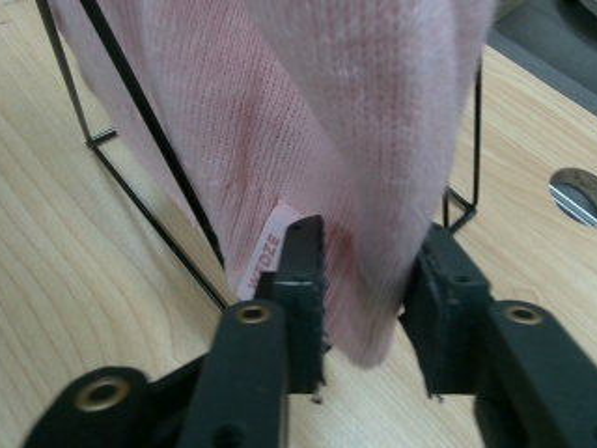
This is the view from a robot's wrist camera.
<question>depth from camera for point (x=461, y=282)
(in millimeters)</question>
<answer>roughly 75mm</answer>
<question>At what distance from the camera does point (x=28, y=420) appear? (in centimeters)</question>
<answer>roughly 18.4cm</answer>
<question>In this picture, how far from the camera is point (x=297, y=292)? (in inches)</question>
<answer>roughly 3.0in</answer>
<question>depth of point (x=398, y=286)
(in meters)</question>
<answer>roughly 0.092m</answer>
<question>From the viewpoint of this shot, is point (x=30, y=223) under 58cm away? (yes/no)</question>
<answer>yes</answer>
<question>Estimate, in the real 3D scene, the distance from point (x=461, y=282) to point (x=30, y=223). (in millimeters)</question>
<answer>roughly 238mm</answer>
